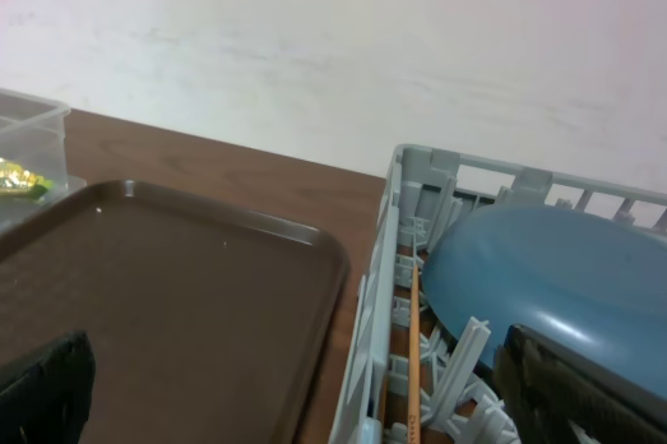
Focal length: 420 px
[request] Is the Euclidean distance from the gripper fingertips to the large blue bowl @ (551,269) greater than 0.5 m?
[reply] no
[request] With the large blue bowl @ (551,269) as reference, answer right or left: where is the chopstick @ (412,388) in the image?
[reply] left
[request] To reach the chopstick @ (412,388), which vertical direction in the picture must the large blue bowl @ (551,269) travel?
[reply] down
